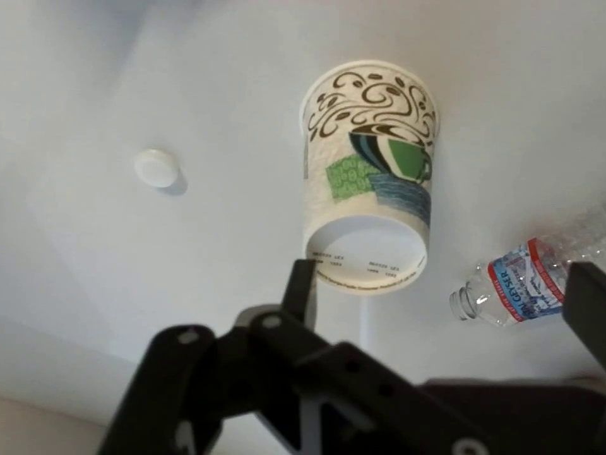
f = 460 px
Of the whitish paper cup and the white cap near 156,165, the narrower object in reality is the white cap.
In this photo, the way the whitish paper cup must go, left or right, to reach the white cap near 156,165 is left.
